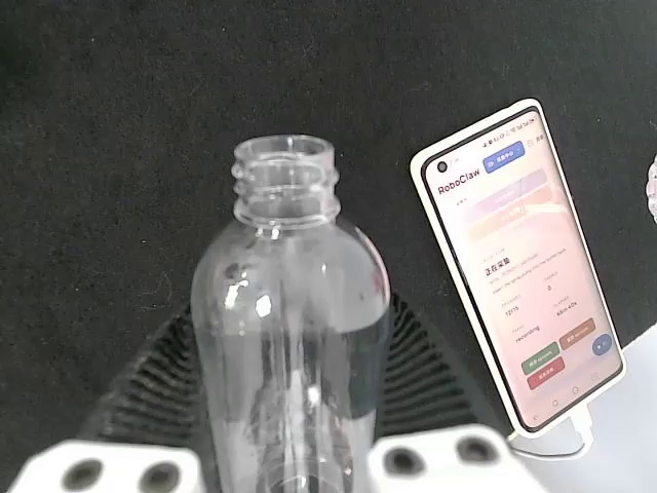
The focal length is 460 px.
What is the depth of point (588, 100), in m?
0.233
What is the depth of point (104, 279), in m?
0.186
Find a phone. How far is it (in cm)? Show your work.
Position in the image: (491, 187)
Endpoints: (470, 126), (579, 403)
Size in the image = √((579 − 470)² + (403 − 126)²) = 298 px
Physical size ≈ 15.4 cm
Distance = focal length × physical size / size in the image = 460 × 15.4 / 298 = 23.8 cm
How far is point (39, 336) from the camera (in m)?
0.182
